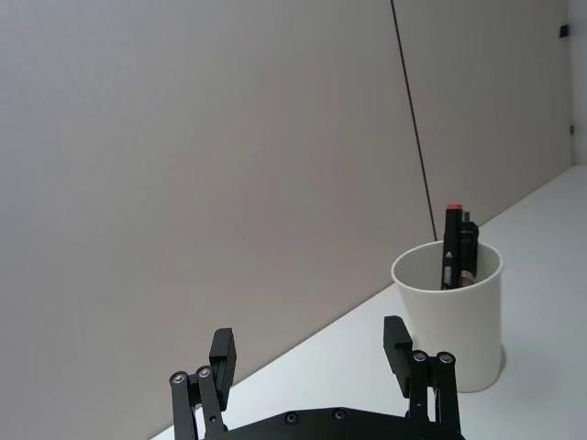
**Question:** Which has the lower depth value, point (238,119) or point (6,113)?
a) point (6,113) b) point (238,119)
**Answer:** a

**Question:** Need depth of point (158,182) from the camera.
a) 90 millimeters b) 332 millimeters c) 173 millimeters d) 637 millimeters
**Answer:** b

**Question:** Compute the depth of point (439,36) in camera coordinates.
a) 123 millimeters b) 492 millimeters c) 246 millimeters
**Answer:** b

**Question:** Compute the depth of point (147,104) in camera coordinates.
a) 170 millimeters b) 320 millimeters
**Answer:** b

**Question:** Please report the distance between the lens and point (454,312).
a) 418 millimeters b) 273 millimeters
**Answer:** b

**Question:** I'd like the distance from the camera to point (91,259).
a) 312 millimeters b) 1362 millimeters c) 652 millimeters d) 149 millimeters
**Answer:** a

**Question:** Any idea how far point (147,104) is from point (6,113)?
a) 67 millimeters b) 102 millimeters
**Answer:** b

